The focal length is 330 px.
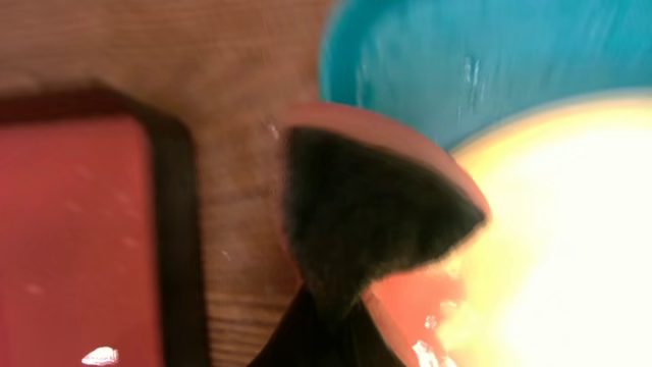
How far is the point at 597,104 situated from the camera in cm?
12.8

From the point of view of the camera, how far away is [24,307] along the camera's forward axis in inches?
7.52

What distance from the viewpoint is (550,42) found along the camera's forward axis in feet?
0.427

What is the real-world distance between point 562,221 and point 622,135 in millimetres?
41

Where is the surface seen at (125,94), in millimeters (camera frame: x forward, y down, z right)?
(174, -48, -107)

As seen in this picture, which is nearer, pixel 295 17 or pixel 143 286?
pixel 295 17

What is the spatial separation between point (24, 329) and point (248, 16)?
0.218 m

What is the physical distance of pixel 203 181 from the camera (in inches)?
6.62

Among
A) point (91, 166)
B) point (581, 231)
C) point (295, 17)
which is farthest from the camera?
point (91, 166)

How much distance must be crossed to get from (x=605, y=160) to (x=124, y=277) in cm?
23.2

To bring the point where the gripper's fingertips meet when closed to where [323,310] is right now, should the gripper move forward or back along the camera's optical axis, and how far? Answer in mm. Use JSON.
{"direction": "back", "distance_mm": 23}

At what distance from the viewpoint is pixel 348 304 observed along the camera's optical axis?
0.077 meters

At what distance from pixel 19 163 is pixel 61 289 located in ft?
0.244

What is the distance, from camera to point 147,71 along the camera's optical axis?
17.1 centimetres

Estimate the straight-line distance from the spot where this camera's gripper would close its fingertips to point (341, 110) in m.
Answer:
0.084

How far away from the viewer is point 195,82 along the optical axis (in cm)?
16.5

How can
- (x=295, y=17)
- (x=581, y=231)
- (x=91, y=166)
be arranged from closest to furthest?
(x=581, y=231) → (x=295, y=17) → (x=91, y=166)

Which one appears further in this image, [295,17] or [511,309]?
[295,17]

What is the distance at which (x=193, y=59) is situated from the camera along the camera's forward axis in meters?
0.165

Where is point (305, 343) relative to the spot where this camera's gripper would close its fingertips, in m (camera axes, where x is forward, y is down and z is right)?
(-0.033, -0.004, -0.003)

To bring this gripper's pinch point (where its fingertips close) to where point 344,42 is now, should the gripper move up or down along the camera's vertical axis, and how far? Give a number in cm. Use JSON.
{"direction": "up", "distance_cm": 9.3}

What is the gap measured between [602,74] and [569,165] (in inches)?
1.45

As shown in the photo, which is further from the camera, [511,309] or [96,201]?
[96,201]

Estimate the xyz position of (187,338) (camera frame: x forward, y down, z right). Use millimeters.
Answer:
(172, 81, -73)

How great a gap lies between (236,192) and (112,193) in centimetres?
6.9

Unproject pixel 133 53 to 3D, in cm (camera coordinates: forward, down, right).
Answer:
(17.1, -6.8, -10.1)

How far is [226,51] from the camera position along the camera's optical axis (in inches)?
6.34
